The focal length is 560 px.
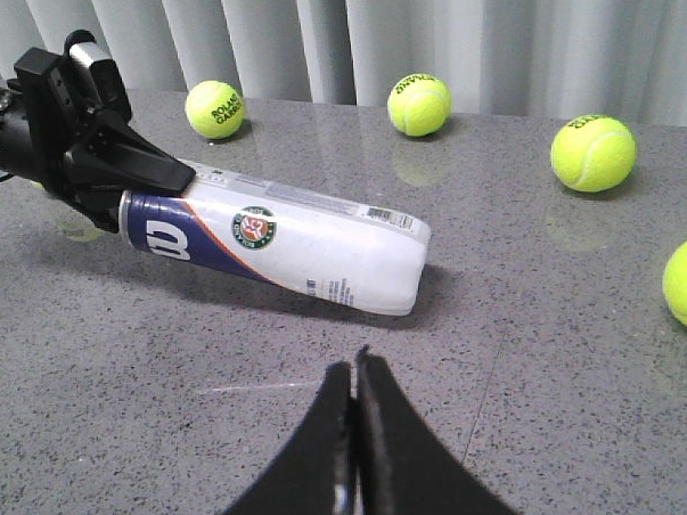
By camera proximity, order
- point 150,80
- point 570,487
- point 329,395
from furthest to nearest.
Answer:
point 150,80, point 570,487, point 329,395

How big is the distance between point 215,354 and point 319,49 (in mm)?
455

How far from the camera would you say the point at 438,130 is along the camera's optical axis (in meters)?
0.639

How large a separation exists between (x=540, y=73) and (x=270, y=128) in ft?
1.070

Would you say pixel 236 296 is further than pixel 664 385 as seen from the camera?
Yes

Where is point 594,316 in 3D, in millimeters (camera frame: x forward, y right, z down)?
(386, 171, 40)

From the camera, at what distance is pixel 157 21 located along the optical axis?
0.816 m

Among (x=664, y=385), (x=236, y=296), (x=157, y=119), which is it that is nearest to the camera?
(x=664, y=385)

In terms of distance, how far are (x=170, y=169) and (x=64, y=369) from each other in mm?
162

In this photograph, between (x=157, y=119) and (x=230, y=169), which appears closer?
(x=230, y=169)

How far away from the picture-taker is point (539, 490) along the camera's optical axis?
0.294 m

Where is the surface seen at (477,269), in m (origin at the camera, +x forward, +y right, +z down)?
(0.439, 0.105, 0.009)

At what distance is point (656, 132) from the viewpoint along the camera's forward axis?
1.904ft

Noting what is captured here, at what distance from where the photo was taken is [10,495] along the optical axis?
328mm

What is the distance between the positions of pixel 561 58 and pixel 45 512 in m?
0.619

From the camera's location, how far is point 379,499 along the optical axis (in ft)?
0.229

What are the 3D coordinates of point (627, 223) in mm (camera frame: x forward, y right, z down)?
(464, 234, -28)

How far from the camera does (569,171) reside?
1.591 feet

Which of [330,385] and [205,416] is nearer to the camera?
[330,385]

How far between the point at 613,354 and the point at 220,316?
274mm

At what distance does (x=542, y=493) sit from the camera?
0.292m

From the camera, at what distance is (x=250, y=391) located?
368 mm

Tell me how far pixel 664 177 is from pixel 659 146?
63 millimetres
